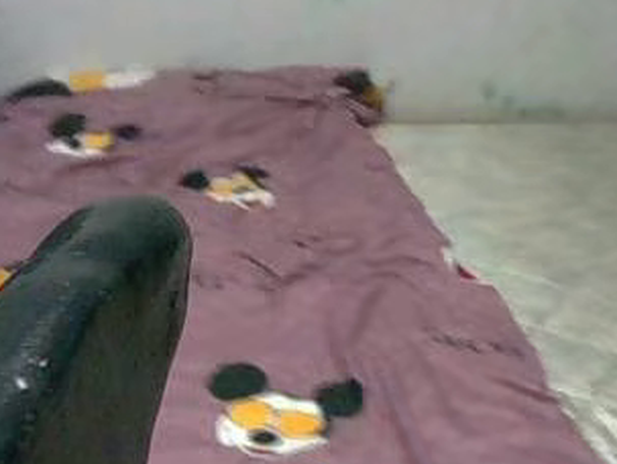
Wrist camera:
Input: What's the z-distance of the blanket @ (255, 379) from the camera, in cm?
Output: 73.3 centimetres
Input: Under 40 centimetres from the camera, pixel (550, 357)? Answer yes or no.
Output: No
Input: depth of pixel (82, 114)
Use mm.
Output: 1191 millimetres
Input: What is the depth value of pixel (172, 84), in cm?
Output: 127.7 centimetres
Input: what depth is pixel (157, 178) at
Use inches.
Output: 42.0 inches
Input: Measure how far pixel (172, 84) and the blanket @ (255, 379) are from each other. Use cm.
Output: 66.6 centimetres
